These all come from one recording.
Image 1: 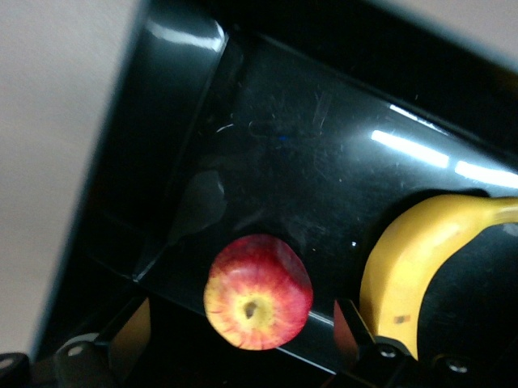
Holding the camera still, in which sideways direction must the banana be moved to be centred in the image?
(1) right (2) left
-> 2
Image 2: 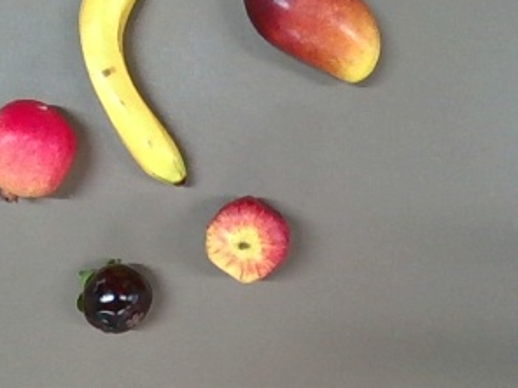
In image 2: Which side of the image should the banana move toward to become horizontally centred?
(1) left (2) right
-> 2
